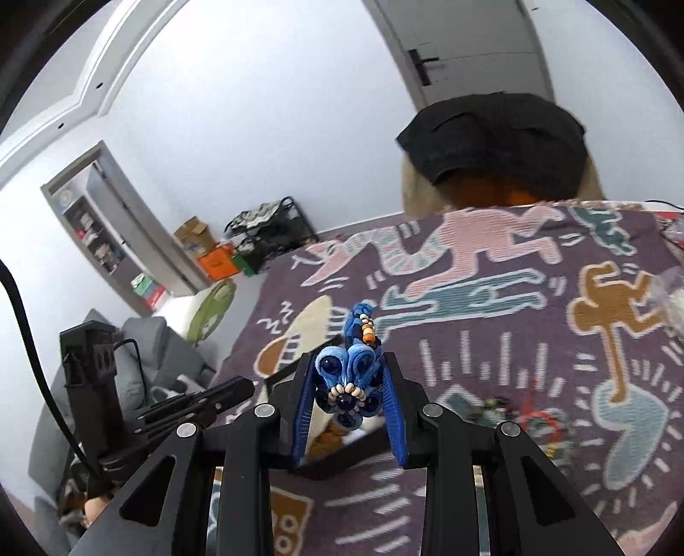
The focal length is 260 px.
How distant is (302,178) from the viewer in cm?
172.4

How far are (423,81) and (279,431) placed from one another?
163.0 cm

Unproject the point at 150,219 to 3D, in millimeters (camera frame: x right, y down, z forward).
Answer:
(-1971, -757, 2035)

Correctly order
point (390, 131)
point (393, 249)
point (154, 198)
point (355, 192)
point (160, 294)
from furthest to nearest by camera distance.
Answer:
point (160, 294) > point (154, 198) > point (355, 192) > point (390, 131) > point (393, 249)

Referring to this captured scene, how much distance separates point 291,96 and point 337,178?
0.658m

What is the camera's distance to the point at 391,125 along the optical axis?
1322mm

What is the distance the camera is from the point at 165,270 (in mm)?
2516

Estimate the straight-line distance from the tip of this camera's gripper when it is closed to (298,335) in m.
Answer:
0.276

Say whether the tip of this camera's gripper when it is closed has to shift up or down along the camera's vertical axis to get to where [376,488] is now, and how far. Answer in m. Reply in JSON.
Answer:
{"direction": "down", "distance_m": 0.149}

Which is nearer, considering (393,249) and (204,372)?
(393,249)

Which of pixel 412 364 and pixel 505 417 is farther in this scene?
pixel 412 364

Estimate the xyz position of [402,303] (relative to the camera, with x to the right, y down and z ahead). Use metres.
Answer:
(0.077, 0.012, 0.350)

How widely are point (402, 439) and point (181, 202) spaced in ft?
8.943

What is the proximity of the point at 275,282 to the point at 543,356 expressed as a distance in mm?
468

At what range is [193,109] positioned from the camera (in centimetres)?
135.5

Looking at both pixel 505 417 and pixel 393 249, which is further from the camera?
pixel 393 249

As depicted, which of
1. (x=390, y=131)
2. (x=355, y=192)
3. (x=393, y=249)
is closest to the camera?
(x=393, y=249)

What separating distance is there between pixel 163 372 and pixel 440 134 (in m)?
1.657

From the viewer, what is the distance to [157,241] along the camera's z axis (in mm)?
2183

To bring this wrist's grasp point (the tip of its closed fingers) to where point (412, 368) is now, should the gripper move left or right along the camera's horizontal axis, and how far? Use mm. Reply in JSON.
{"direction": "right", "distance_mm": 73}

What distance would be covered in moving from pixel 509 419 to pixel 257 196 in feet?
6.919

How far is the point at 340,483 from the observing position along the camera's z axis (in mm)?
217

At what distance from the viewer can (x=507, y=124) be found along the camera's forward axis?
0.421 metres

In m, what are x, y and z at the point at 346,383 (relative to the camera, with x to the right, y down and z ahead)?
(0.000, 0.036, 0.103)

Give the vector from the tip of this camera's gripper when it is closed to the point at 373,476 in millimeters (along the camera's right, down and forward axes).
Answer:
(26, 140, 82)

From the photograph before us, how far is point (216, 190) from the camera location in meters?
1.918

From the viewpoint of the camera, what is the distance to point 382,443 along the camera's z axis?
0.698 ft
